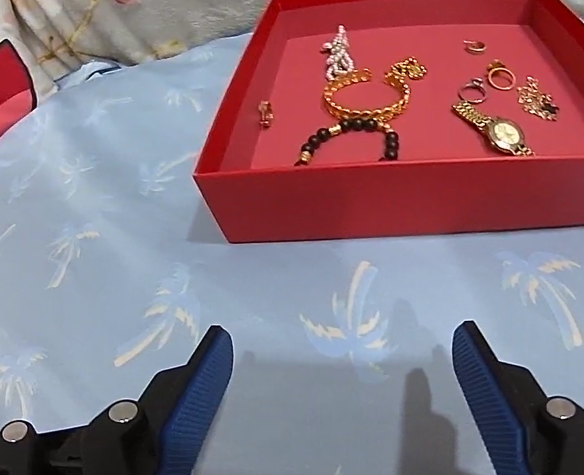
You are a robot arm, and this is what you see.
Prompt: What's the as-the-crow-flies distance from the blue bedsheet near (x=10, y=268) to the red tray near (x=439, y=202) (cm)?
Response: 26.3cm.

Prompt: What is the range offset of the gold watch near (x=499, y=129) behind the red tray near (x=439, y=202) (cm)?
Response: 4.0cm.

Prompt: From the camera's point of view, how much farther is the blue bedsheet near (x=10, y=268) than the surface at (x=386, y=275) (cm)?
Response: 4.8cm.

Prompt: Can you tell how far the surface at (x=565, y=86) is from the camera (cm)?
Response: 23.4cm.

